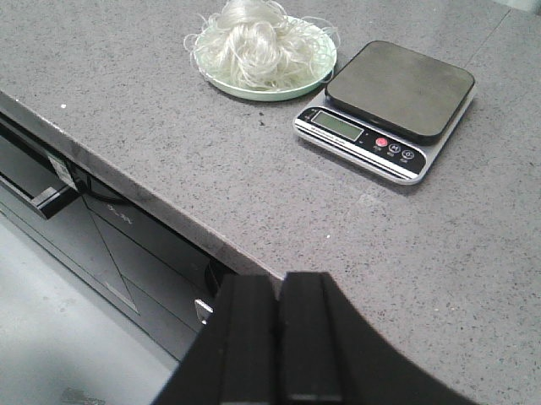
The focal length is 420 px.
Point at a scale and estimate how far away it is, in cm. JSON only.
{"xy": [387, 113], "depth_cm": 44.4}
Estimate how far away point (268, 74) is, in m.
0.47
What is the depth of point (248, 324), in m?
0.09
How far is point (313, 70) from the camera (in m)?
0.51
